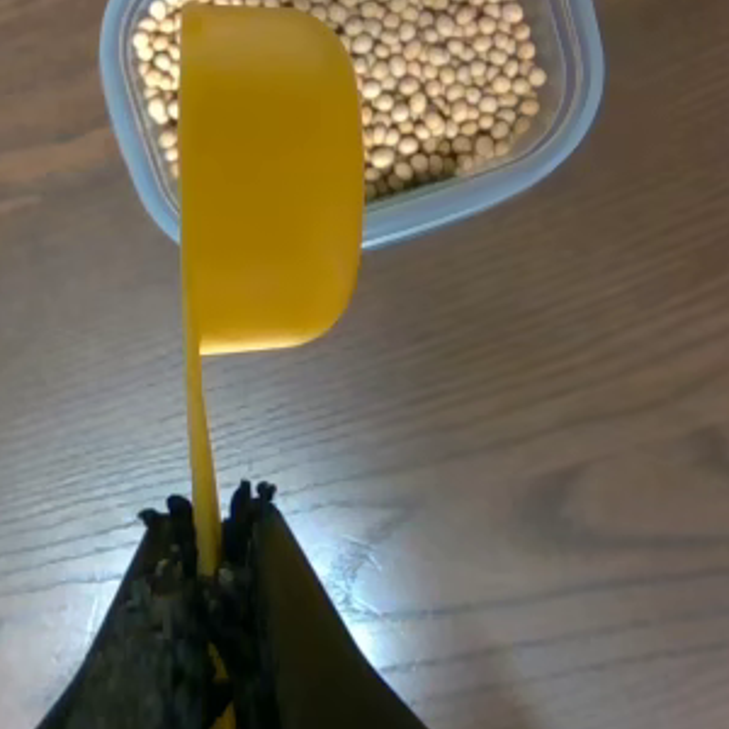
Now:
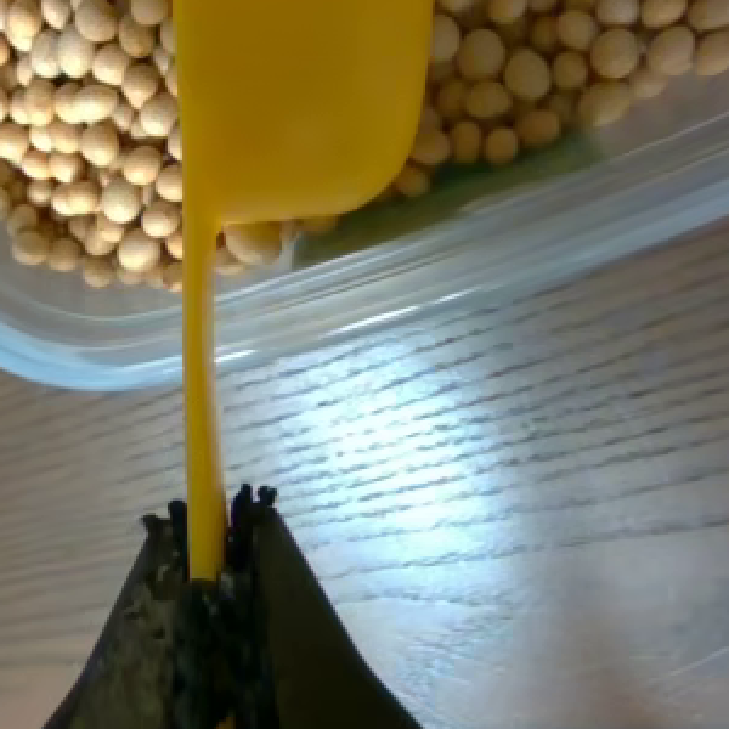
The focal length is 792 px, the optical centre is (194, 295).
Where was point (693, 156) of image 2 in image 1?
[494, 171]
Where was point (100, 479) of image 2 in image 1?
[146, 419]
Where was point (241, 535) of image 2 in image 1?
on the gripper
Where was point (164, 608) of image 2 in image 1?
on the gripper
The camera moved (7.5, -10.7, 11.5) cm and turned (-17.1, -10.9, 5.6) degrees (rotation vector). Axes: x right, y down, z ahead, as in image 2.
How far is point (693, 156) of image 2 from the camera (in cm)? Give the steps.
Match in image 1: (494, 171)
Lens distortion: small
Without the rotation = (494, 171) rotated by (17.1, 10.9, -5.6) degrees = (700, -165)
Shift in y = -165 − 156 = -321 px
Pixels from centre = -165 − 295 = -460 px
Depth = (focal length × move down − pixels from centre × move ahead) ÷ shift = (792 × (-10.7) − (-460) × 11.5) ÷ (-321) = (-8474.4 − (-5290)) ÷ (-321) = -3184.4 ÷ (-321) = 9.9 cm
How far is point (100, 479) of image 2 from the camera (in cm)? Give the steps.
Match in image 1: (146, 419)
Lens distortion: small
Without the rotation = (146, 419) rotated by (17.1, 10.9, -5.6) degrees = (299, 177)
Shift in y = 177 − 479 = -302 px
Pixels from centre = 177 − 295 = -118 px
Depth = (focal length × move down − pixels from centre × move ahead) ÷ shift = (792 × (-10.7) − (-118) × 11.5) ÷ (-302) = (-8474.4 − (-1357)) ÷ (-302) = -7117.4 ÷ (-302) = 23.6 cm
